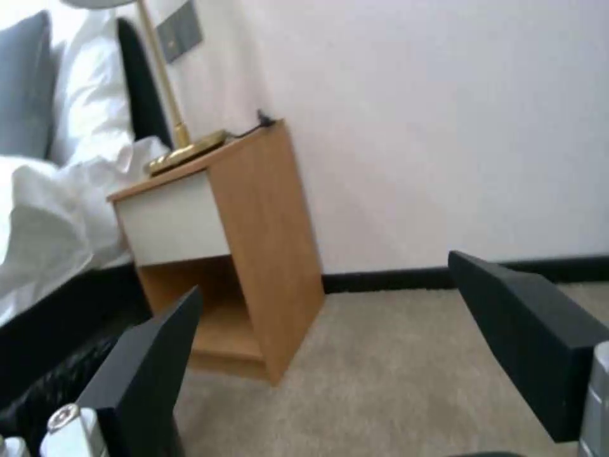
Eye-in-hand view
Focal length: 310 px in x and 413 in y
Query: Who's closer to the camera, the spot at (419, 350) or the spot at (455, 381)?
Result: spot at (455, 381)
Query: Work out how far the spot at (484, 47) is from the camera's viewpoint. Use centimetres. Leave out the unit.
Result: 61.1
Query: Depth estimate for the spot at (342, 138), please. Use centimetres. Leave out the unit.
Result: 80.2
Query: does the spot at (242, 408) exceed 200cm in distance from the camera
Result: no
